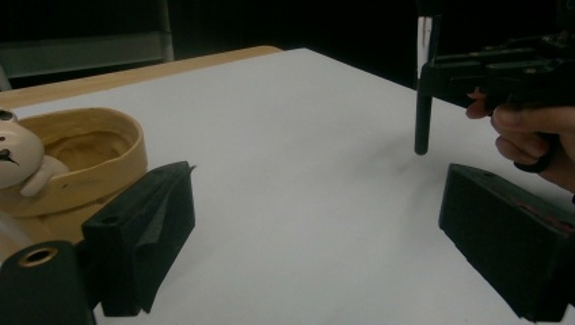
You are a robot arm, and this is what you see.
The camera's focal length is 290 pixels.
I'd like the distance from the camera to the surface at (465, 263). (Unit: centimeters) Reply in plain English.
Roughly 22.2 cm.

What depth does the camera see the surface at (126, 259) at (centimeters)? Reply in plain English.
The camera is 6.4 cm from the surface at (126, 259).

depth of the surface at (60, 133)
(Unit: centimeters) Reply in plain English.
I'd say 17.7 cm.

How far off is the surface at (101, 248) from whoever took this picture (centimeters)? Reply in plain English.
6.3 cm or so.

